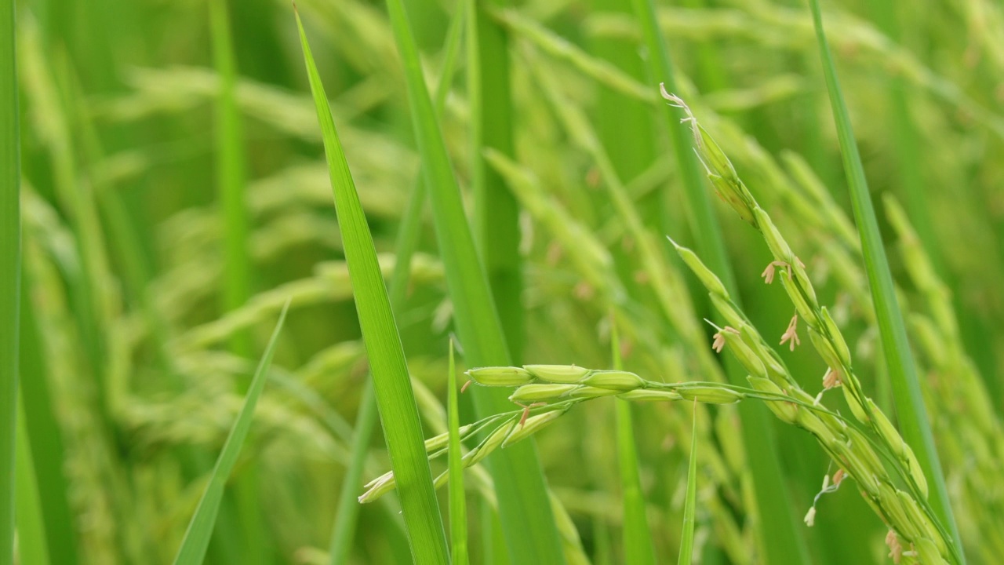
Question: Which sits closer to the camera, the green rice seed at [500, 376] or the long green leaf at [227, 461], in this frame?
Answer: the green rice seed

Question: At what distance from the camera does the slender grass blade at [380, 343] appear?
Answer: 16.8 cm

